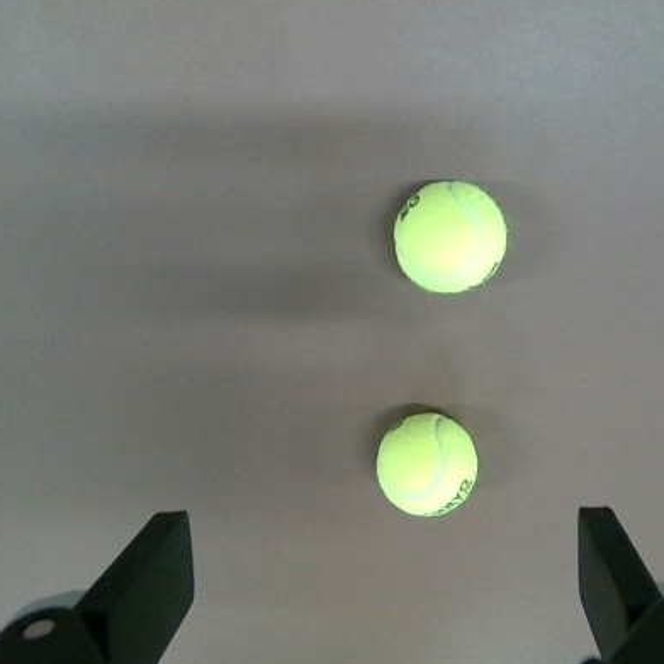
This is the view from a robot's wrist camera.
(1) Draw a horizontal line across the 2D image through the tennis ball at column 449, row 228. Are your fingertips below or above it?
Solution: below
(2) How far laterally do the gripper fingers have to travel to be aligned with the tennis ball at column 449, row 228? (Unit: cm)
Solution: 2.4 centimetres to the right
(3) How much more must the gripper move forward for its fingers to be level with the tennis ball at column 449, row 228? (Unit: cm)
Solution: 21.5 centimetres
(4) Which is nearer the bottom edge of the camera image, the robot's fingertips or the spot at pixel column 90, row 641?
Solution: the spot at pixel column 90, row 641
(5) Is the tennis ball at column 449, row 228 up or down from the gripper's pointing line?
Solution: up
